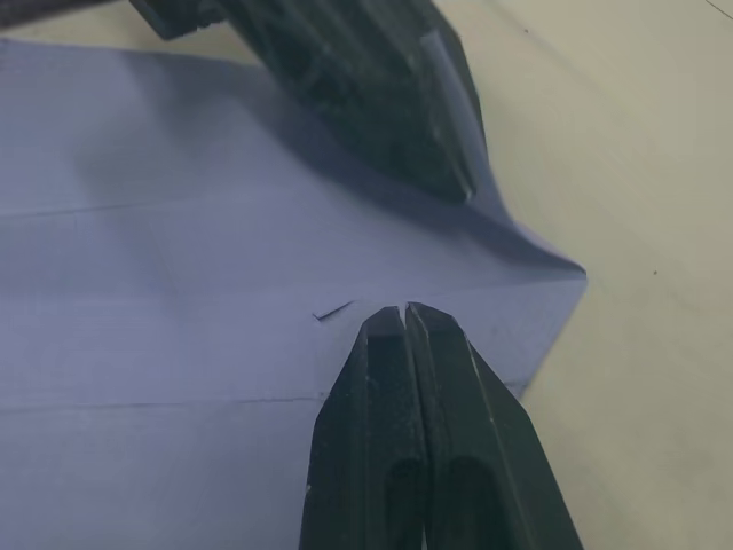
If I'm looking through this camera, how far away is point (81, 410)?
8.8 centimetres.
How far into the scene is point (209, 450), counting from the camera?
8.7 centimetres.
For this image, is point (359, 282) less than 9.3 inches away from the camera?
Yes.
